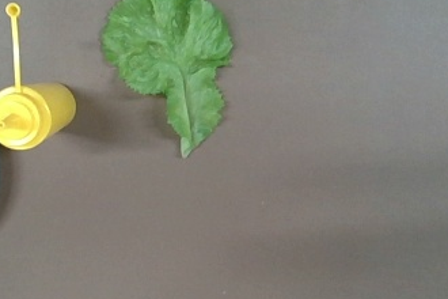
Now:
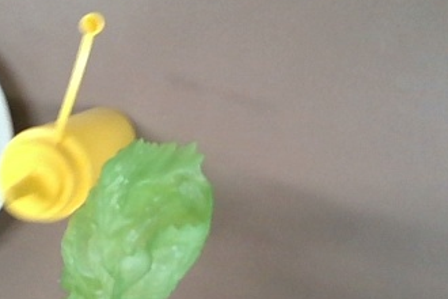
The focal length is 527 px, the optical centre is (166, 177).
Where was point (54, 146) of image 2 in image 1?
[19, 93]
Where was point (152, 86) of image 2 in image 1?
[71, 55]
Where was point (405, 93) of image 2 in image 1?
out of view
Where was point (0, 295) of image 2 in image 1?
[21, 253]
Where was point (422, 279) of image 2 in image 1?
[309, 117]
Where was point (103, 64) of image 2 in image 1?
[32, 53]
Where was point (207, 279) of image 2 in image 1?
[163, 178]
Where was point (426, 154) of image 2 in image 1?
[274, 29]
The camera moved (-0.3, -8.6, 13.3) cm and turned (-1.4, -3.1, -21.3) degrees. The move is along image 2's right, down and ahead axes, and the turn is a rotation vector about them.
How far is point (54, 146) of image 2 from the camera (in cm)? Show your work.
Same point in image 1: (19, 93)
Lens distortion: small
With the camera's turn undone = (19, 93) rotated by (1.4, 3.1, 21.3) degrees = (90, 39)
Parallax in y = 39 − 146 = -107 px
Pixels from centre = 39 − 177 = -138 px
Depth = (focal length × move down − pixels from centre × move ahead) ÷ parallax = (527 × (-8.6) − (-138) × 13.3) ÷ (-107) = (-4532.2 − (-1835.4)) ÷ (-107) = -2696.8 ÷ (-107) = 25.2 cm
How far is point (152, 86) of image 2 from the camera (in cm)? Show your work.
Same point in image 1: (71, 55)
Lens distortion: small
With the camera's turn undone = (71, 55) rotated by (1.4, 3.1, 21.3) degrees = (152, 21)
Parallax in y = 21 − 86 = -65 px
Pixels from centre = 21 − 177 = -156 px
Depth = (focal length × move down − pixels from centre × move ahead) ÷ parallax = (527 × (-8.6) − (-156) × 13.3) ÷ (-65) = (-4532.2 − (-2074.8)) ÷ (-65) = -2457.4 ÷ (-65) = 37.8 cm
